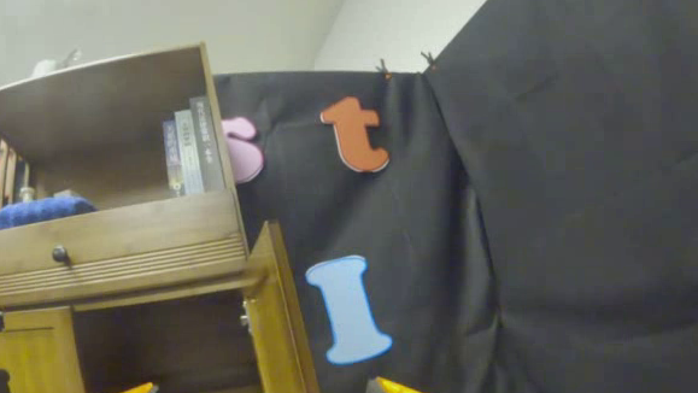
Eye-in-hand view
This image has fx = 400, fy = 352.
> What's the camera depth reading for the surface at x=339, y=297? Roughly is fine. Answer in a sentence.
The surface at x=339, y=297 is at a depth of 947 mm.
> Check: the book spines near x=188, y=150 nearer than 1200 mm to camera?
yes
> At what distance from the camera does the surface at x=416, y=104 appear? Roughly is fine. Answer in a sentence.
The z-distance from the camera to the surface at x=416, y=104 is 1374 mm.
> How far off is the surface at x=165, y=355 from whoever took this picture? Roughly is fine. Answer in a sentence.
The distance from the camera to the surface at x=165, y=355 is 740 mm.
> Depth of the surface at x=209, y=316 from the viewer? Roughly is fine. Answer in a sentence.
The surface at x=209, y=316 has a depth from the camera of 812 mm.
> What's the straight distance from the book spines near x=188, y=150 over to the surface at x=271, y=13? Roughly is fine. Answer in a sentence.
The book spines near x=188, y=150 and the surface at x=271, y=13 sit about 1970 mm from each other.
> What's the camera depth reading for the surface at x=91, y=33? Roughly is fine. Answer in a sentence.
The photo places the surface at x=91, y=33 at a depth of 1772 mm.
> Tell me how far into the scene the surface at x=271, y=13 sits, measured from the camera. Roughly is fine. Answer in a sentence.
The photo places the surface at x=271, y=13 at a depth of 2232 mm.
